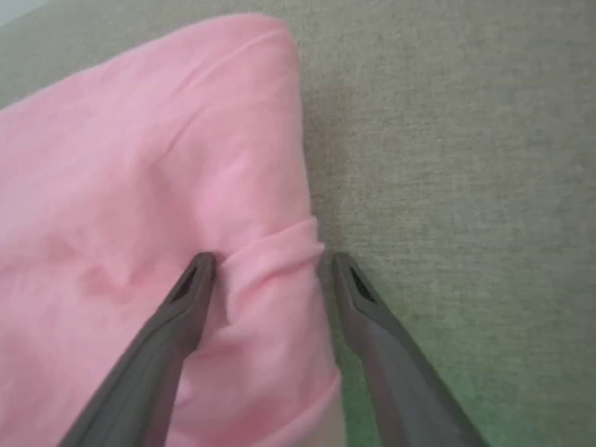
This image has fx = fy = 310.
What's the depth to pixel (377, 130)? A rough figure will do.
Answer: 12 cm
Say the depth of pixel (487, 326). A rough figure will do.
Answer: 10 cm
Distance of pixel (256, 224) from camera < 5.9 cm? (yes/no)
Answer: no
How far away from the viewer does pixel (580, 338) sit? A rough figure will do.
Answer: 9 cm
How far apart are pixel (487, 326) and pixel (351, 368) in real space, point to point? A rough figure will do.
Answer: 4 cm
